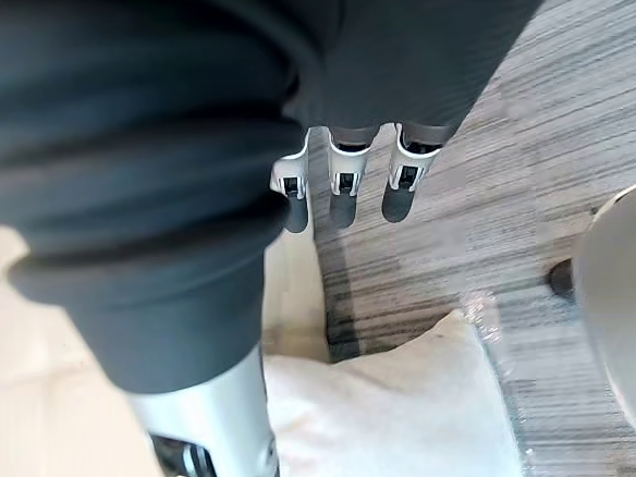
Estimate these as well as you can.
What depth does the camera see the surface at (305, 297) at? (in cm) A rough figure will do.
Somewhere near 57 cm.

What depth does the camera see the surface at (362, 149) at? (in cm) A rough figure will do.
Somewhere near 15 cm.

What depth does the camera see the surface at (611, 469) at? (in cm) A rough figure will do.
Somewhere near 43 cm.

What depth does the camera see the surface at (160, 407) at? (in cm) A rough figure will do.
Somewhere near 6 cm.

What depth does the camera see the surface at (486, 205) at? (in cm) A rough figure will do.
Somewhere near 56 cm.

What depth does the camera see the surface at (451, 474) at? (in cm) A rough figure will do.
Somewhere near 35 cm.

